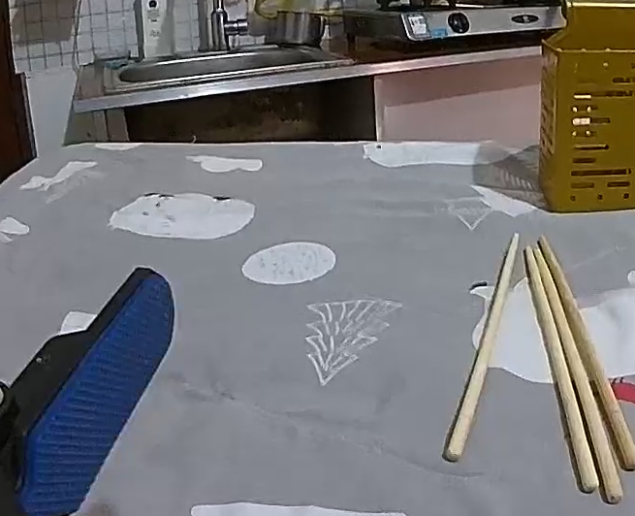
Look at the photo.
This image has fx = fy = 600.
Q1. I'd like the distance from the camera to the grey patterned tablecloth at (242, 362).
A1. Somewhere near 30.7 cm.

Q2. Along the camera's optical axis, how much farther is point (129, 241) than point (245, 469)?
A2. My estimate is 20.4 cm.

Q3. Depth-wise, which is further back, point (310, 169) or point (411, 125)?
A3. Point (411, 125) sits farther back.

